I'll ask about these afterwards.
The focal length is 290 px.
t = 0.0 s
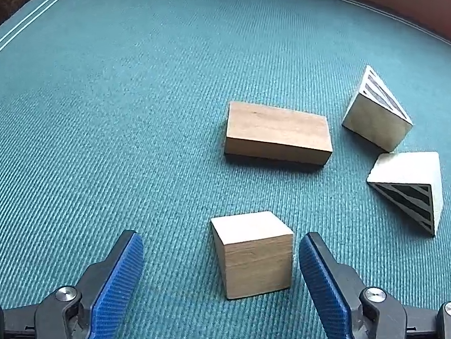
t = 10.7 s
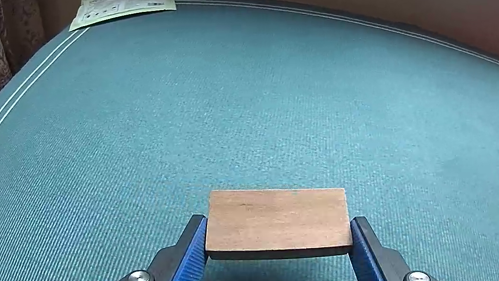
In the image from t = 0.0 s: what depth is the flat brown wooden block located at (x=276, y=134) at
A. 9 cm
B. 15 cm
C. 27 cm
B. 15 cm
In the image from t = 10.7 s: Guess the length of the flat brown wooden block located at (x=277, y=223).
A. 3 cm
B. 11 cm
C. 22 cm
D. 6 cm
D. 6 cm
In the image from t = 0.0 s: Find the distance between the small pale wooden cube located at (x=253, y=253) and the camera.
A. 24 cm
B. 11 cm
B. 11 cm
